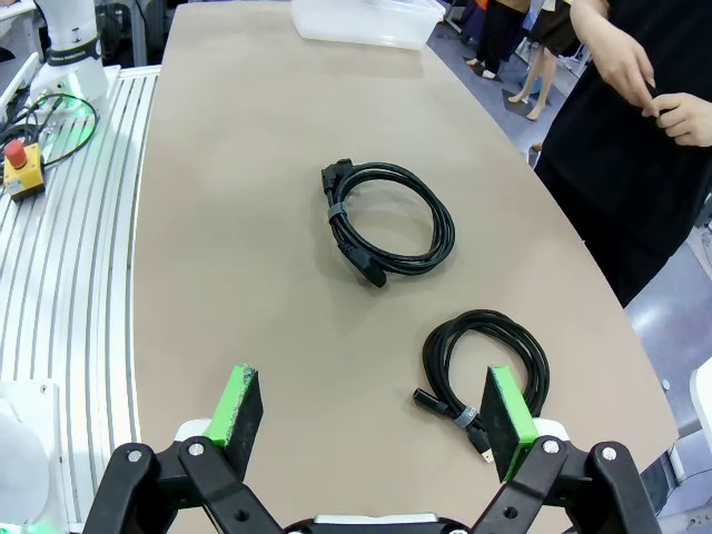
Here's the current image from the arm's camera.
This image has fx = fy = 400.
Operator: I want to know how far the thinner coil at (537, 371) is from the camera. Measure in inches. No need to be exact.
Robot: 15 inches
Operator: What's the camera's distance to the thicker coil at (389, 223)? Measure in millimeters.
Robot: 475 millimeters
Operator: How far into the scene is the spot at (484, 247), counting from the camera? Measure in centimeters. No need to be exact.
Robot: 49 centimeters
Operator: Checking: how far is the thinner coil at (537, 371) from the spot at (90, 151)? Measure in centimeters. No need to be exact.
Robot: 83 centimeters
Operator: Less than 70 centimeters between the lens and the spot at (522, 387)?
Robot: Yep
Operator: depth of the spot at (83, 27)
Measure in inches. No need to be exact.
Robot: 22 inches
